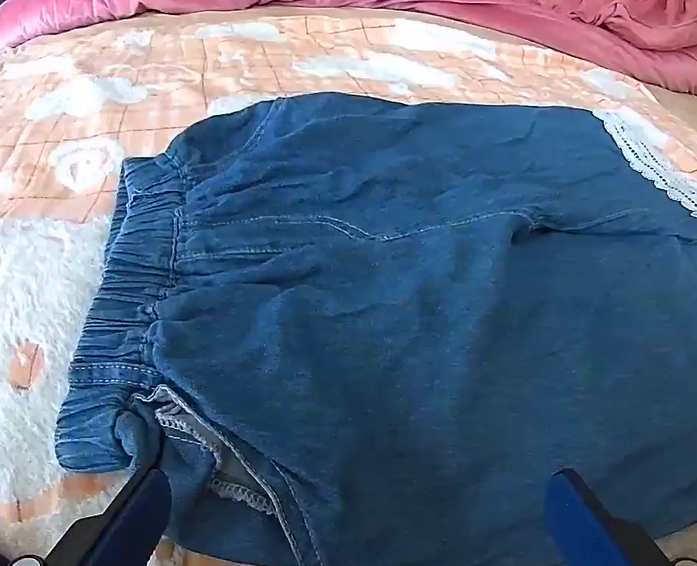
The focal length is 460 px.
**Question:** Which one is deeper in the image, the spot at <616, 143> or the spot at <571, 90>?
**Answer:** spot at <571, 90>

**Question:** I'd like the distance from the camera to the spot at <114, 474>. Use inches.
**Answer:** 6.0

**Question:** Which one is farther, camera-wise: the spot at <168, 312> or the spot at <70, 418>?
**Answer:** spot at <168, 312>

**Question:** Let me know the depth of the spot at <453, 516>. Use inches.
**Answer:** 5.9

